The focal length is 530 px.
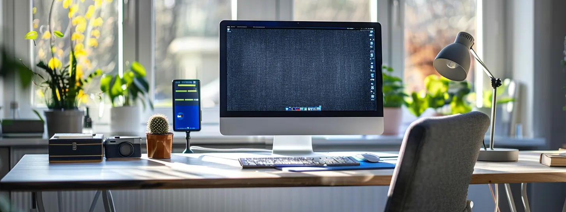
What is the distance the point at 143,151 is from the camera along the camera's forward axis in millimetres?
2419

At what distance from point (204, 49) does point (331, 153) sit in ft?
3.39

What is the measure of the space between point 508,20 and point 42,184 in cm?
243

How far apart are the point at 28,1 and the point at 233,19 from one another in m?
1.00

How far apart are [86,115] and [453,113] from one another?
1793 mm

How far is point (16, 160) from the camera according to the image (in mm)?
2348

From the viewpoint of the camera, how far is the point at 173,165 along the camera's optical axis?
5.45ft

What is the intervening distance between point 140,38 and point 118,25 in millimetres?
133

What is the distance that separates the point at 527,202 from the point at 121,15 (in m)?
2.04

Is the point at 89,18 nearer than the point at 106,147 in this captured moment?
No

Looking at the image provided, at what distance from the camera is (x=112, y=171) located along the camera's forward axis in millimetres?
1530

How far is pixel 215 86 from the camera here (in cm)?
270

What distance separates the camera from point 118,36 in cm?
267

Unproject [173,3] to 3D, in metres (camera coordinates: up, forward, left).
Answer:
(0.52, 2.68, 0.55)

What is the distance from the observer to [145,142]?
2.43m

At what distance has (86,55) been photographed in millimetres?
2636

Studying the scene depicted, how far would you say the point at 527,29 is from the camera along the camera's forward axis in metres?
2.66

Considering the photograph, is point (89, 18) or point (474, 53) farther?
point (89, 18)

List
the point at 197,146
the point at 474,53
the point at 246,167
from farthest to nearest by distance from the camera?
the point at 197,146
the point at 474,53
the point at 246,167

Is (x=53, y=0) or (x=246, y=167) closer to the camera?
(x=246, y=167)

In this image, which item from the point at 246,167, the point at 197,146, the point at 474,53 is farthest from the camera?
the point at 197,146

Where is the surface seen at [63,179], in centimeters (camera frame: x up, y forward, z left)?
(-19, 137, 56)

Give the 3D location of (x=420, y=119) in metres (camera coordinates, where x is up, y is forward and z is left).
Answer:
(-0.03, 1.09, -0.29)
